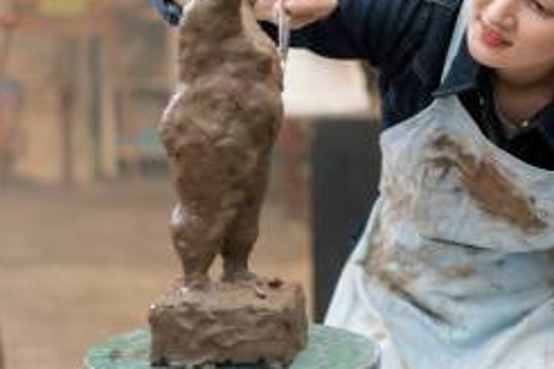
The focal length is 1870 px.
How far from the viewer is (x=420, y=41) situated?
2758 mm

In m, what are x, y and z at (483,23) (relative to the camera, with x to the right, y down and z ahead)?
(0.28, -0.22, 2.52)

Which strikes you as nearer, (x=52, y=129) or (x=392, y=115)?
(x=392, y=115)

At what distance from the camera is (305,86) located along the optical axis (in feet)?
15.0

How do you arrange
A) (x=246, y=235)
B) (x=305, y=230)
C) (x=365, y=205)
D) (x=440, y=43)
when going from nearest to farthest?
(x=246, y=235)
(x=440, y=43)
(x=365, y=205)
(x=305, y=230)

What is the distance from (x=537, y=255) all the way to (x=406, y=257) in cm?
20

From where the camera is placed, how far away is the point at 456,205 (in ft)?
8.99

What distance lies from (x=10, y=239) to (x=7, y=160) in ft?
2.25

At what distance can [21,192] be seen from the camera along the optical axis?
7244mm

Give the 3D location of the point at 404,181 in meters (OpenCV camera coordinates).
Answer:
(0.19, 0.00, 2.78)

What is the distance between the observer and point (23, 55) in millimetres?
7252

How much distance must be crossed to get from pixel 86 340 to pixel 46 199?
1642 millimetres

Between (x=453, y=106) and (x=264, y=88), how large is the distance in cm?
55

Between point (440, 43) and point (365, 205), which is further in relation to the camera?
point (365, 205)

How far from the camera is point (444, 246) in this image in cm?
276

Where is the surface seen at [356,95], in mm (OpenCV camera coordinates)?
(196, -219, 4593)

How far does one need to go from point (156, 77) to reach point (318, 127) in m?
3.16

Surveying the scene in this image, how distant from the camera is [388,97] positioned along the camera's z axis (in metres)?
2.81

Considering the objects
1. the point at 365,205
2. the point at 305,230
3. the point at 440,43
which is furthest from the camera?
the point at 305,230

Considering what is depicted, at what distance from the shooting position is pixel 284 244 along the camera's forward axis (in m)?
6.65

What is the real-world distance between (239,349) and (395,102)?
0.70 meters

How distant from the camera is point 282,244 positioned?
262 inches
